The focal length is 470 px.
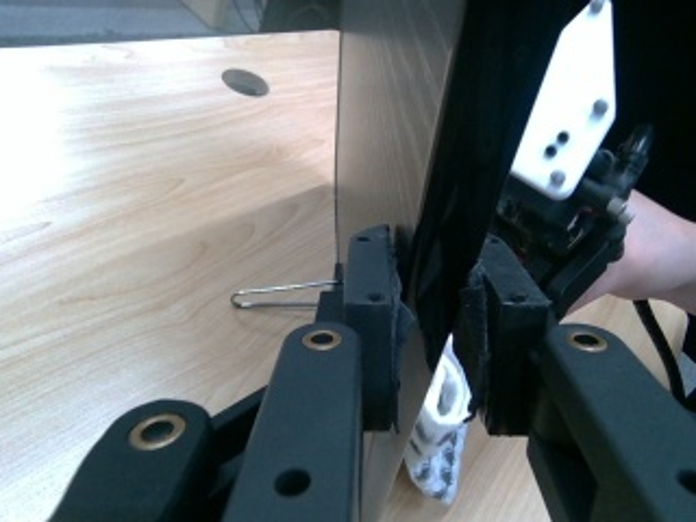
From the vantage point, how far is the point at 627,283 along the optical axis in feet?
0.84

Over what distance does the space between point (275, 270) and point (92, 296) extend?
11.7 centimetres

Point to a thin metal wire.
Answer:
(279, 294)

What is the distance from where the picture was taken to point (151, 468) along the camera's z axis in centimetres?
5.5

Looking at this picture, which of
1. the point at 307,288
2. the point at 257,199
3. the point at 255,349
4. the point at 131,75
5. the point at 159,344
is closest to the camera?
the point at 159,344

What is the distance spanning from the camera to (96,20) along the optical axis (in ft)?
5.42

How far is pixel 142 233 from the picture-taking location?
329 millimetres

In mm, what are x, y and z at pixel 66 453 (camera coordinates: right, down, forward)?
(-133, 91, 231)

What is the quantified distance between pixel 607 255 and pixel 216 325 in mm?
227

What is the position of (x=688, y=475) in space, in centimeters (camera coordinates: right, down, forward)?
(3.5, 2.2, 4.6)

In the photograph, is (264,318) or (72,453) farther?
(264,318)

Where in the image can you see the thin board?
[394, 131]

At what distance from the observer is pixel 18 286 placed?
0.28 meters

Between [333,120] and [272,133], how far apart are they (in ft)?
0.28

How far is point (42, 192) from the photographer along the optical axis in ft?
1.05

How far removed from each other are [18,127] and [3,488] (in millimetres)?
253

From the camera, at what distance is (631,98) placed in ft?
1.80

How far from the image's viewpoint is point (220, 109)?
453 millimetres

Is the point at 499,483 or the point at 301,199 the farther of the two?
the point at 301,199
